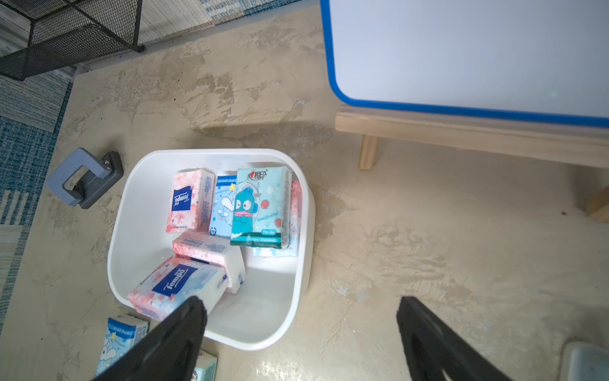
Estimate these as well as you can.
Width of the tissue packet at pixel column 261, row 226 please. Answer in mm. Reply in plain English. I'd put it at 55 millimetres.
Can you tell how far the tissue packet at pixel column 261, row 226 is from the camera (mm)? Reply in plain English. Maybe 201 millimetres.
